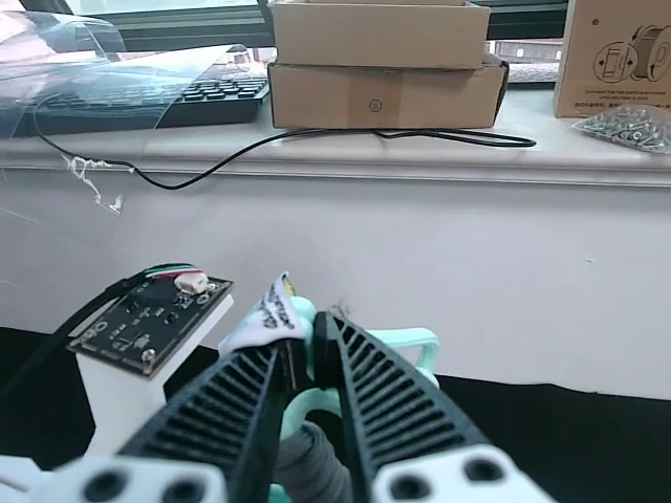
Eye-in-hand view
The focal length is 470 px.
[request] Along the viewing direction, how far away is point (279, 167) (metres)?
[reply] 0.35 metres.
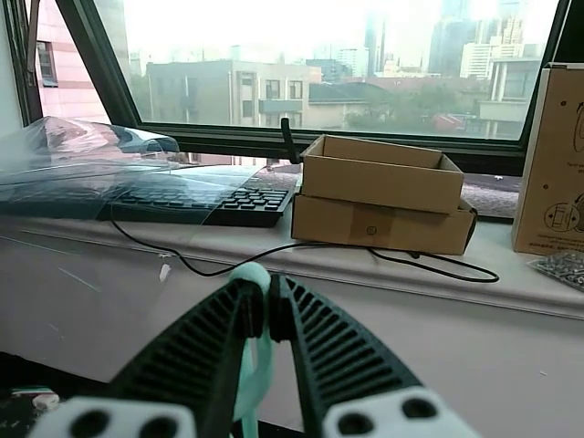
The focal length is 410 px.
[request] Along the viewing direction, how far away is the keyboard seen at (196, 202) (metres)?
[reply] 0.45 metres.
